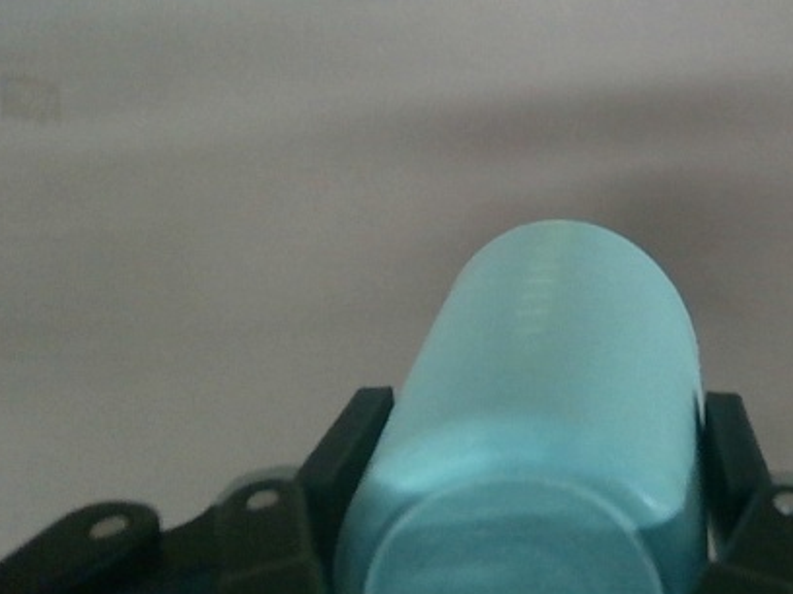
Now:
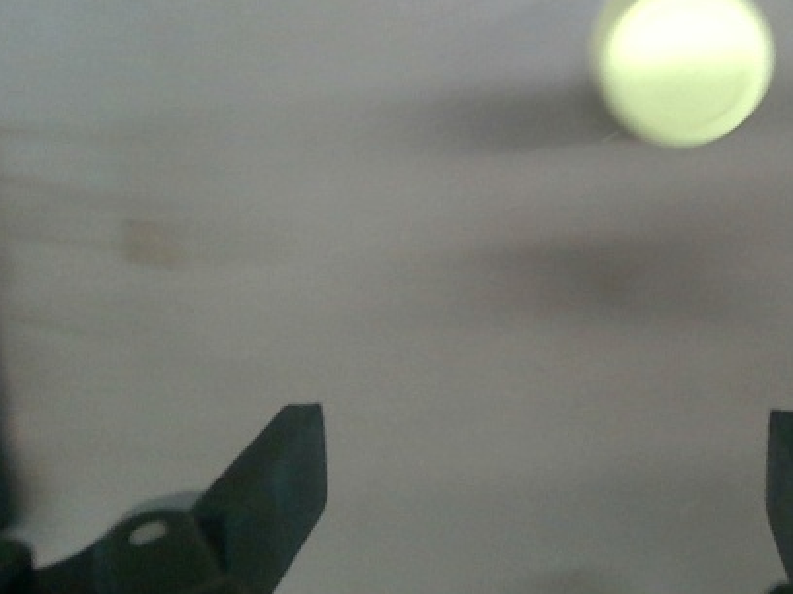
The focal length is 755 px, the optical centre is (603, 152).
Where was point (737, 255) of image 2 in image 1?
[585, 98]
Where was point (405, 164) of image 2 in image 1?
[271, 17]
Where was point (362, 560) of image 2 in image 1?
[250, 406]
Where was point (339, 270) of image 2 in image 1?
[213, 123]
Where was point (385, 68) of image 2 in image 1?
out of view
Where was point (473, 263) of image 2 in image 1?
[340, 112]
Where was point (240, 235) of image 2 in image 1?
[116, 92]
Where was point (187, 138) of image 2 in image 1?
out of view
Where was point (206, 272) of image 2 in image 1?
[86, 129]
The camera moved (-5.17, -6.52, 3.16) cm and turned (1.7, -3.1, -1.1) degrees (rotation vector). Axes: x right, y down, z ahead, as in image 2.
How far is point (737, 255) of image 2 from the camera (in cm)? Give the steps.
Same point in image 1: (585, 98)
Lens distortion: small
Without the rotation = (585, 98) rotated by (-1.7, 3.1, 1.1) degrees = (627, 121)
Parallax in y = 121 - 255 = -134 px
Pixels from centre = 121 - 152 = -31 px
Depth = (focal length * move down - pixels from centre * move ahead) / parallax = (755 * (-6.52) - (-31) * 3.16) / (-134) = (-4922.6 - (-97.96)) / (-134) = -4824.64 / (-134) = 36.0 cm
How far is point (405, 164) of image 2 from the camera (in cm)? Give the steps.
Same point in image 1: (271, 17)
Lens distortion: small
Without the rotation = (271, 17) rotated by (-1.7, 3.1, 1.1) degrees = (322, 37)
Parallax in y = 37 - 164 = -127 px
Pixels from centre = 37 - 152 = -115 px
Depth = (focal length * move down - pixels from centre * move ahead) / parallax = (755 * (-6.52) - (-115) * 3.16) / (-127) = (-4922.6 - (-363.4)) / (-127) = -4559.2 / (-127) = 35.9 cm
